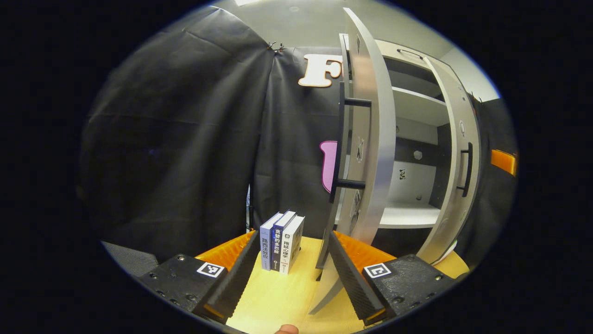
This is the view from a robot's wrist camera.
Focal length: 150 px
Depth reading at the spot at pixel x=232, y=180 in mm?
555

Which sits further from the lens, the spot at pixel x=313, y=84 or the spot at pixel x=410, y=122?
spot at pixel x=313, y=84

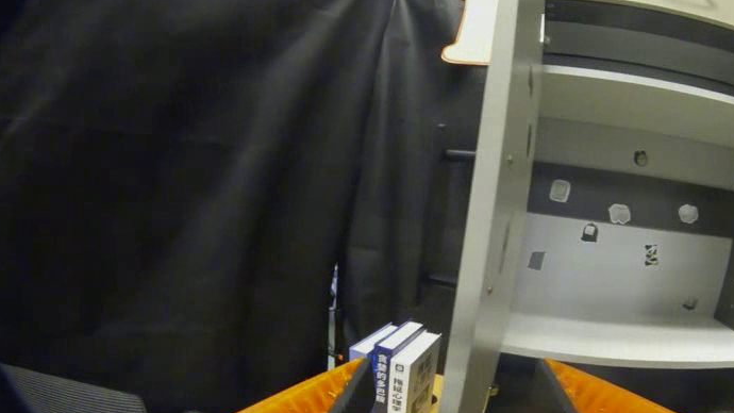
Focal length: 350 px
Depth reading at the spot at pixel x=286, y=240 in mm?
663

Which sits further from the lens, the spot at pixel x=497, y=144 or the spot at pixel x=645, y=384?
spot at pixel x=645, y=384

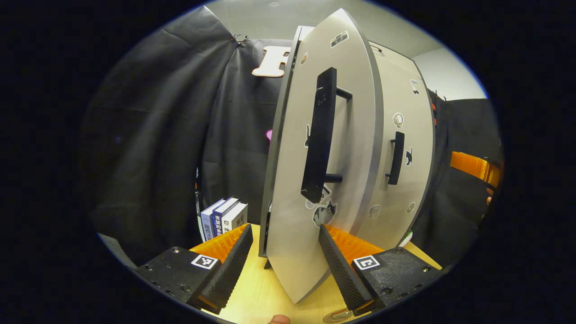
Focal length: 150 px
Depth reading at the spot at pixel x=252, y=64 in mm?
613

Which sits further from the lens, the spot at pixel x=358, y=156 or the spot at pixel x=267, y=56?
spot at pixel x=267, y=56

